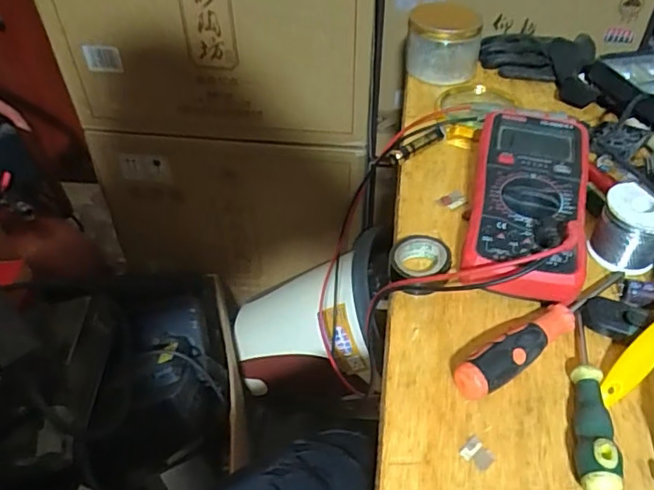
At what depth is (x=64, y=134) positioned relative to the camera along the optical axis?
119.6cm

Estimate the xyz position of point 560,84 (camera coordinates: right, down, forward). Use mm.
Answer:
(265, -182, 611)

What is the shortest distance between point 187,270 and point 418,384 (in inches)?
24.92

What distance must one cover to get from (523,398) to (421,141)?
0.281 metres

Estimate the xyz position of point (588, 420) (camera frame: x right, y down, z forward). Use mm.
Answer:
(153, 103, 311)

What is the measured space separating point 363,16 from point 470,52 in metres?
0.129

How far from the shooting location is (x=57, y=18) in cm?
65.4

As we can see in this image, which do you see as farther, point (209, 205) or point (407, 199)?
point (209, 205)

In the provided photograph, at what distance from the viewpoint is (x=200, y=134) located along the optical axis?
0.753 meters

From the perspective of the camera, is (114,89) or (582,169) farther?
(114,89)

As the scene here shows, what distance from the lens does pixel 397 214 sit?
47.6cm

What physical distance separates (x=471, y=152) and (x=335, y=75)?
10.31 inches

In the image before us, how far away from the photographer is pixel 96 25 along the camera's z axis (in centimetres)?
65.5

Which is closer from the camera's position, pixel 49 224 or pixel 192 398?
pixel 192 398

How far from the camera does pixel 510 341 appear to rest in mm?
343

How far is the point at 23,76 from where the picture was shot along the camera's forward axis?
43.64 inches

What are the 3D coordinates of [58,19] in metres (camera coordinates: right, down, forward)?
(-0.291, -0.248, 0.655)

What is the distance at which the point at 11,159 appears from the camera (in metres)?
0.888

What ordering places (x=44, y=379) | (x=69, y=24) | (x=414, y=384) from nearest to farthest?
(x=414, y=384) < (x=44, y=379) < (x=69, y=24)

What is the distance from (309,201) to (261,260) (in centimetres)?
14.4

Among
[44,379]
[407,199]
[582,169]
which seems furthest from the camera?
[44,379]

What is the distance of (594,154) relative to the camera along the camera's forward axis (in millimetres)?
520

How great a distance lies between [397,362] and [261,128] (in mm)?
455
